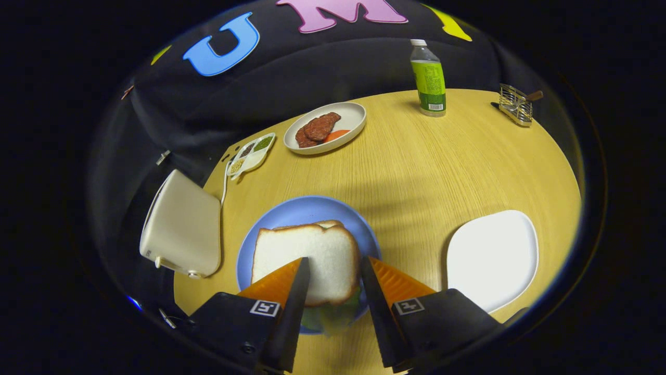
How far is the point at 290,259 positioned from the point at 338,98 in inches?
22.02

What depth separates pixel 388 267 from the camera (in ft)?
0.392

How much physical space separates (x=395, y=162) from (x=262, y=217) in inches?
8.84

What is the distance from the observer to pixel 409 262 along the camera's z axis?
0.523 feet

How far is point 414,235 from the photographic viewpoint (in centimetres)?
17.7

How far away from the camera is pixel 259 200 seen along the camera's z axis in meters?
0.311

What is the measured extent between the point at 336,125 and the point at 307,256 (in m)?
0.336

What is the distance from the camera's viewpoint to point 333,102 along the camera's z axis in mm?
507

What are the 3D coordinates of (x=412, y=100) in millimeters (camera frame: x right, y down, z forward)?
(200, -288, 359)

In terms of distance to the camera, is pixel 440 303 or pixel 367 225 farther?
pixel 367 225

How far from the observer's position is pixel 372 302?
8.6 centimetres

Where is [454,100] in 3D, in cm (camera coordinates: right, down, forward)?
(31.5, -29.0, 30.7)

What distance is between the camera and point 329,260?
15.1 centimetres

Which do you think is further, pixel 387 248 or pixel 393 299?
pixel 387 248

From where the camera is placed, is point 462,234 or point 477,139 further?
point 477,139

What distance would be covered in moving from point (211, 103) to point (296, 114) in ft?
1.276

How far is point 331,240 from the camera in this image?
16.4 cm
